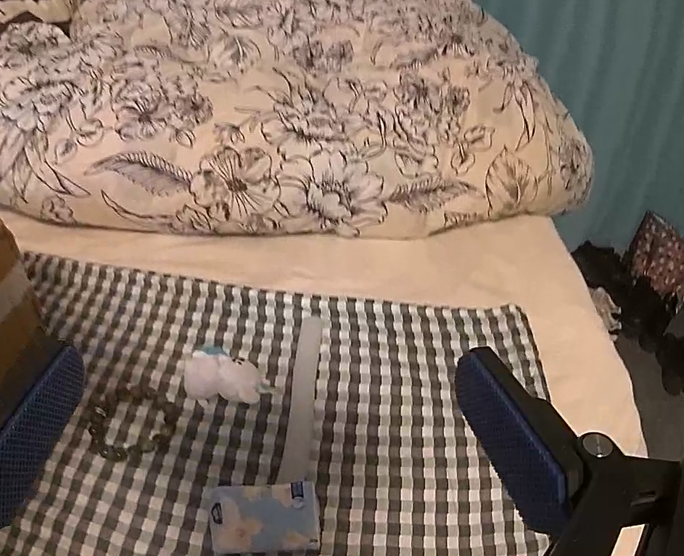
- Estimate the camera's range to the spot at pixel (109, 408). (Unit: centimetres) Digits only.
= 34.7
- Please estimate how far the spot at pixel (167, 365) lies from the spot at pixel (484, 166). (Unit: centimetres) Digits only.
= 45.6
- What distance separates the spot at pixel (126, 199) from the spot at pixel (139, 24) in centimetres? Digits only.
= 29.7
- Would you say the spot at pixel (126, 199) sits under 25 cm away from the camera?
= No
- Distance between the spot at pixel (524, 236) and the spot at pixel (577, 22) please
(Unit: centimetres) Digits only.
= 87.3
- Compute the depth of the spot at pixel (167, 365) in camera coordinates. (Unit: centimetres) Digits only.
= 39.7
